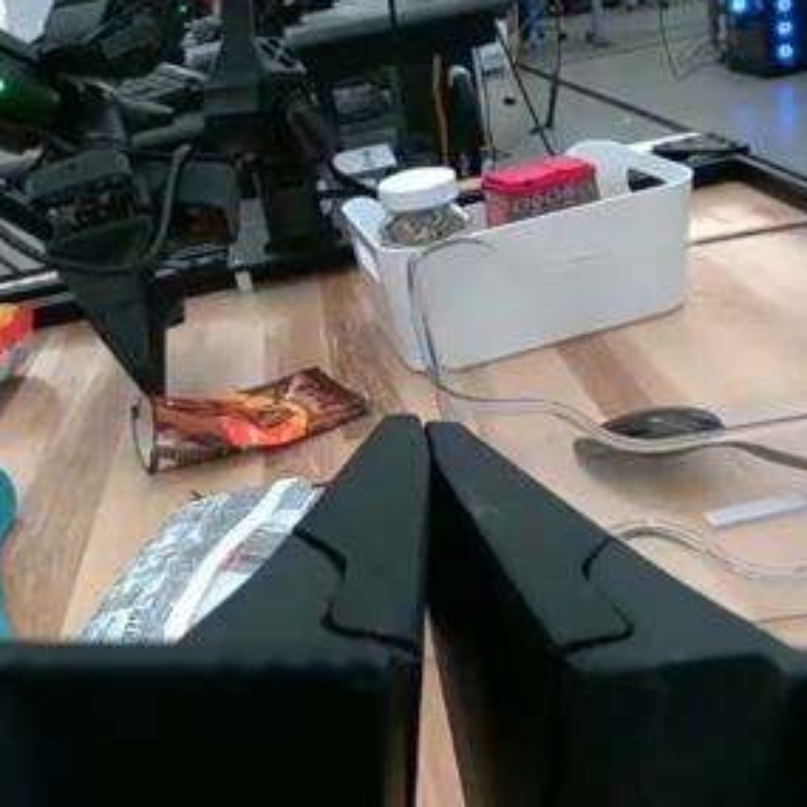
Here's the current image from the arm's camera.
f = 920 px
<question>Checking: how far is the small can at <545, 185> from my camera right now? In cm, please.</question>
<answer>58.2 cm</answer>
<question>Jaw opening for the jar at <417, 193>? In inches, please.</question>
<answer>1.7 in</answer>
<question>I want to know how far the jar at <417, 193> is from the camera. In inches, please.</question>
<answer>20.4 in</answer>
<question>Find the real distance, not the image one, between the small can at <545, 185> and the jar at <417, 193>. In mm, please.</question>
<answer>108 mm</answer>
